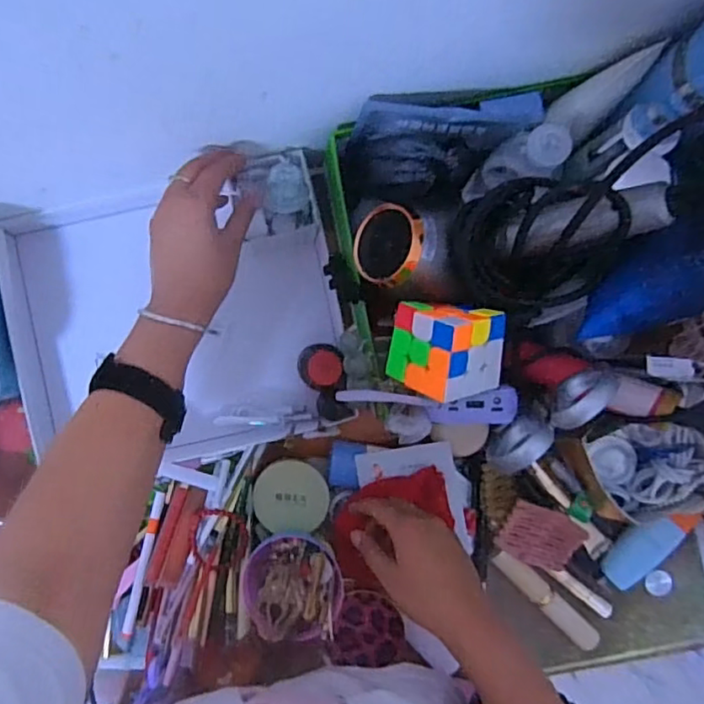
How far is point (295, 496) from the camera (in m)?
0.564
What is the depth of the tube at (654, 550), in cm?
56.0
